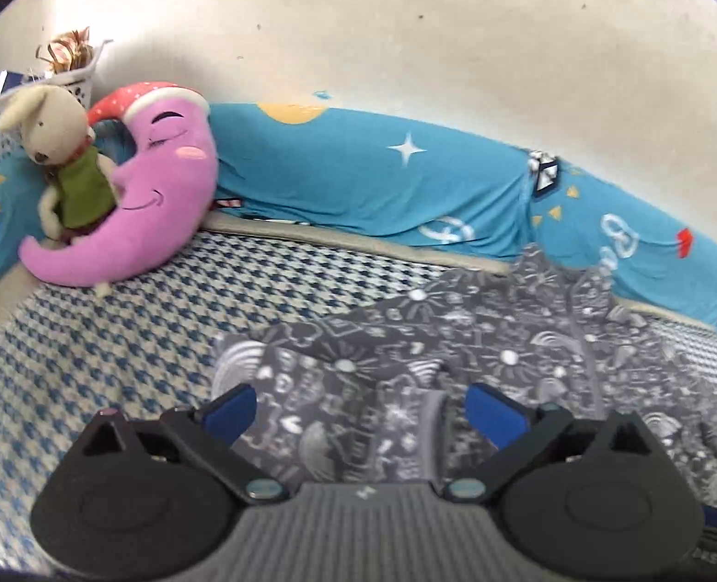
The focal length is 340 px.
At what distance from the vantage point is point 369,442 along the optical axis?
22.3 cm

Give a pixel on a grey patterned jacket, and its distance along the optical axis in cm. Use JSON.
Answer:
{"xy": [450, 358], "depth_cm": 29.1}

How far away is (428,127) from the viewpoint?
445 millimetres

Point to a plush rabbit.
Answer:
(59, 147)

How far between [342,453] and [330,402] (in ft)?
0.122

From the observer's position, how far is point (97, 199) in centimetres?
36.3

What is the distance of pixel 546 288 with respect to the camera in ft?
1.274

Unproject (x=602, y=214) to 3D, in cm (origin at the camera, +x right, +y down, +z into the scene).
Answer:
(37.2, -12.2, 42.1)

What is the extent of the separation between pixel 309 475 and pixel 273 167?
0.416 meters

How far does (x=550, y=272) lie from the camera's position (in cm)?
40.1

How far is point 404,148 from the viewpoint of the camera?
0.442m

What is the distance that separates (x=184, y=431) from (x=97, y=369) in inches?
10.32

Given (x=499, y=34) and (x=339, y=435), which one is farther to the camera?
(x=499, y=34)

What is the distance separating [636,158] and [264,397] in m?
0.683

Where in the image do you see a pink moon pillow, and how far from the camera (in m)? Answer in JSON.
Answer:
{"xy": [174, 184], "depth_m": 0.344}

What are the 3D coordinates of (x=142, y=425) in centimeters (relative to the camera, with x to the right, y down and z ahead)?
(-6.2, 3.8, 7.8)

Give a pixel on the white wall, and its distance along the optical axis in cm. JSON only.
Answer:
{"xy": [404, 50], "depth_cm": 43.6}

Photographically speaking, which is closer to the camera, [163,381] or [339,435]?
[339,435]

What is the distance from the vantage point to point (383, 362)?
0.290 meters

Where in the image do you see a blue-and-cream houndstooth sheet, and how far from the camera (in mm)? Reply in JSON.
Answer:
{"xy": [105, 358], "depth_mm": 256}

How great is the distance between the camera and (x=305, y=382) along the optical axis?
0.237 meters

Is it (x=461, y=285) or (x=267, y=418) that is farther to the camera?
(x=461, y=285)

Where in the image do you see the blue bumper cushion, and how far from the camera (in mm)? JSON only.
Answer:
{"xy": [358, 174], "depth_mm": 460}
